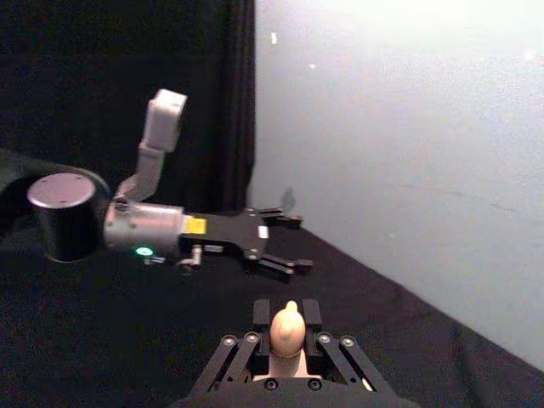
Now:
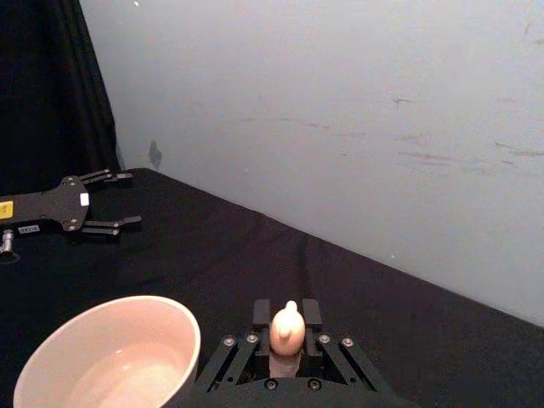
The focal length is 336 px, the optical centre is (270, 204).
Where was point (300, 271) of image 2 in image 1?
[458, 365]
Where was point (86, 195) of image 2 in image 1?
[264, 228]
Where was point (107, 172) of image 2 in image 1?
[279, 210]
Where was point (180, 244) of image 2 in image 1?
[316, 296]
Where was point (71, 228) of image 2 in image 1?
[252, 257]
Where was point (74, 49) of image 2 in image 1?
[240, 97]
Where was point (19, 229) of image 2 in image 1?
[205, 246]
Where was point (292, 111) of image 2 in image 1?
[470, 187]
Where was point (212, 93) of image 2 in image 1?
[372, 155]
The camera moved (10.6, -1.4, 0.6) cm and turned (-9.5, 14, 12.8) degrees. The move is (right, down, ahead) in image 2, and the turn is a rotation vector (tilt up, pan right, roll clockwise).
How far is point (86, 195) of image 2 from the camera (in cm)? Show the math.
Match in image 1: (264, 228)
Lens distortion: small
With the camera's turn undone = (264, 228) rotated by (9.5, -14, -12.8) degrees = (180, 182)
Parallax in x = 180 - 86 = 94 px
Pixels from centre = 180 - 270 = -90 px
Depth = (focal length * move right - pixels from centre * move ahead) / parallax = (336 * 10.6 - (-90) * 0.6) / 94 = (3561.6 - (-54)) / 94 = 3615.6 / 94 = 38.5 cm
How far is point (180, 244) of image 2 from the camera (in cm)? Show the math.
Match in image 1: (316, 296)
Lens distortion: small
With the camera's turn undone = (316, 296) rotated by (9.5, -14, -12.8) degrees = (246, 235)
Parallax in x = 246 - 180 = 66 px
Pixels from centre = 246 - 270 = -24 px
Depth = (focal length * move right - pixels from centre * move ahead) / parallax = (336 * 10.6 - (-24) * 0.6) / 66 = (3561.6 - (-14.4)) / 66 = 3576 / 66 = 54.2 cm
